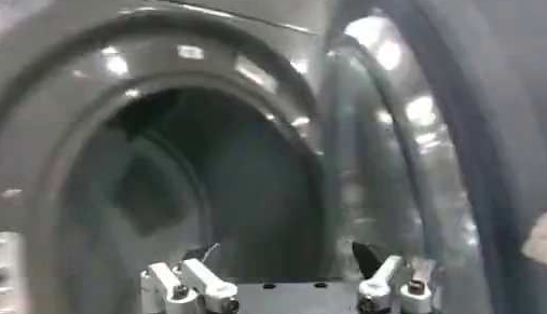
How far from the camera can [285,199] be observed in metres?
0.598

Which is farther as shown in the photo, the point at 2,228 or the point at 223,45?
the point at 223,45

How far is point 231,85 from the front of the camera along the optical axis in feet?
1.711

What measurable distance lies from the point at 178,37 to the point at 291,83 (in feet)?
0.625

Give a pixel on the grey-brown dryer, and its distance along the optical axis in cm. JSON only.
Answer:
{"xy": [48, 119], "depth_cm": 36.9}

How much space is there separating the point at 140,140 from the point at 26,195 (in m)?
0.160

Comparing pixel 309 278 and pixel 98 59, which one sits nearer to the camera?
pixel 98 59

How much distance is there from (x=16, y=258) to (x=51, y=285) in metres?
0.040

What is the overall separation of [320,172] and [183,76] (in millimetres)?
264

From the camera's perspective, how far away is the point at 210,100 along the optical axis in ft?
1.680

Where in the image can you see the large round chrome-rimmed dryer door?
(402, 150)

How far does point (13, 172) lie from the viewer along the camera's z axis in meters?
0.343

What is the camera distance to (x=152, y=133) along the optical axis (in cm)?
49.0

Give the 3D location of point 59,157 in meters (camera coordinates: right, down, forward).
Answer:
(-0.221, 0.000, 0.367)

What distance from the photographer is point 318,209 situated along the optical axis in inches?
23.58

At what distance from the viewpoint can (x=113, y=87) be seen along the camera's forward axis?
0.417 metres

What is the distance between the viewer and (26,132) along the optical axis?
35.7cm

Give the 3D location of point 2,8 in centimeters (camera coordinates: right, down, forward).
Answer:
(-28.3, -15.6, 37.6)
